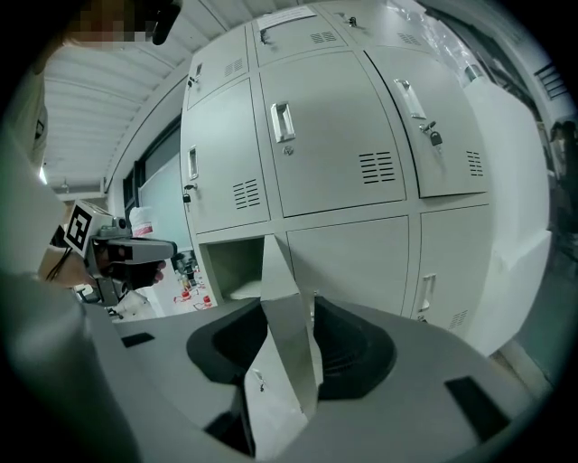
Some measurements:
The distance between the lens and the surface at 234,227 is 33.4 cm.
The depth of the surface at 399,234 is 23.5 cm.
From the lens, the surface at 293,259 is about 30.7 cm away.
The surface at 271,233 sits 31.0 cm from the camera.
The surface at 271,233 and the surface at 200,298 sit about 98.7 cm from each other.
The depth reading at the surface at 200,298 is 87.5 cm.
